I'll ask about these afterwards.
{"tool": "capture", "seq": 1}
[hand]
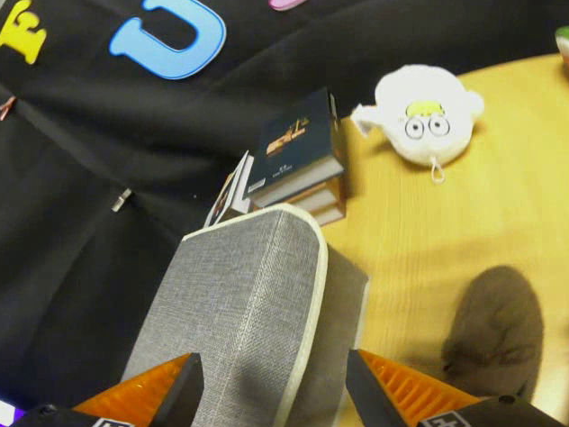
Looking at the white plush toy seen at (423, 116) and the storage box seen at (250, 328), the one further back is the white plush toy.
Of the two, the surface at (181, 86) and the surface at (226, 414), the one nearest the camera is the surface at (226, 414).
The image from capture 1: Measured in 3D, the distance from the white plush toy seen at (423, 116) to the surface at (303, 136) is 19.0 cm.
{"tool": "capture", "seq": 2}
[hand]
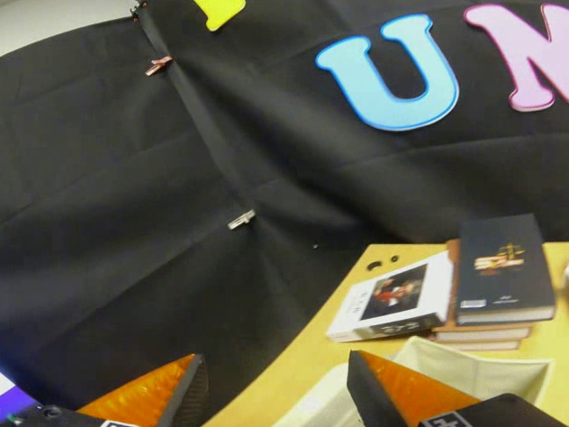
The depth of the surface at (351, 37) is 59.7 cm.
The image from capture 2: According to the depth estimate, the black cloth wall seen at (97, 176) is 72.6 cm from the camera.
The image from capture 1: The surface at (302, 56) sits 61.8 cm from the camera.
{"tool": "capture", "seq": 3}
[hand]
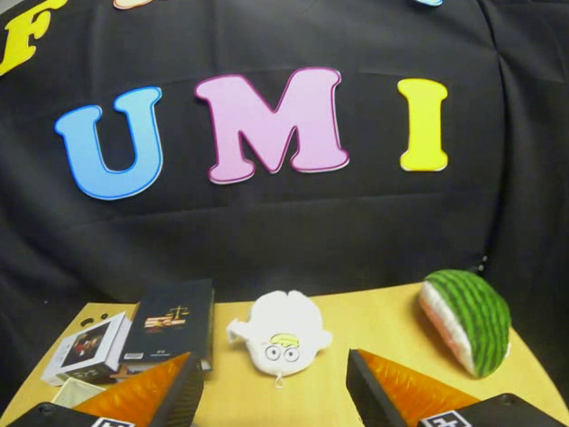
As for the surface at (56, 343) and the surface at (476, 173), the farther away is the surface at (476, 173).
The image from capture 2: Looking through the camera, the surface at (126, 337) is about 68.0 cm away.
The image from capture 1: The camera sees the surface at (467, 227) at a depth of 30.4 cm.
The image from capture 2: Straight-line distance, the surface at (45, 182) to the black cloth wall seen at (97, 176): 16.4 cm.
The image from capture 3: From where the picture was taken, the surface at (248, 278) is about 83.1 cm away.
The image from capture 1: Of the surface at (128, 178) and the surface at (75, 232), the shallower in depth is the surface at (75, 232).
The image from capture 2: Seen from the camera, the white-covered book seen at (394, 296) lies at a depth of 51.4 cm.
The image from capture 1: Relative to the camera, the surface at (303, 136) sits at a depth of 45.6 cm.
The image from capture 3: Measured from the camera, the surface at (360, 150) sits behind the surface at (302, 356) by 27.6 cm.
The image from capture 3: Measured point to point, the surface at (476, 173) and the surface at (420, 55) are 45.7 cm apart.
